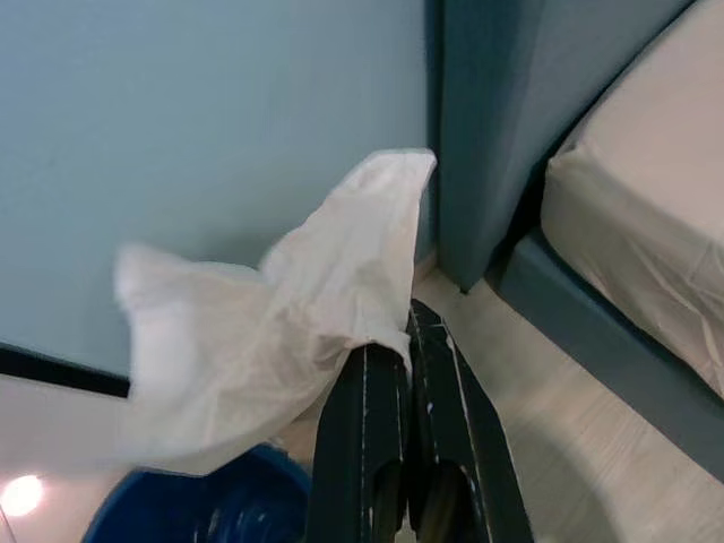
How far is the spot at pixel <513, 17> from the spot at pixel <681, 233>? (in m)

0.283 m

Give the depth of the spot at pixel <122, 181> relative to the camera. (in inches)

10.8 in

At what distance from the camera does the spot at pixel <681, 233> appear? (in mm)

438 mm

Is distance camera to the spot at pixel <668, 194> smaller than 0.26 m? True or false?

false

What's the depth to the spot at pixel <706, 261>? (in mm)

430 mm

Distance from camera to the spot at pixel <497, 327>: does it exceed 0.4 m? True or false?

true

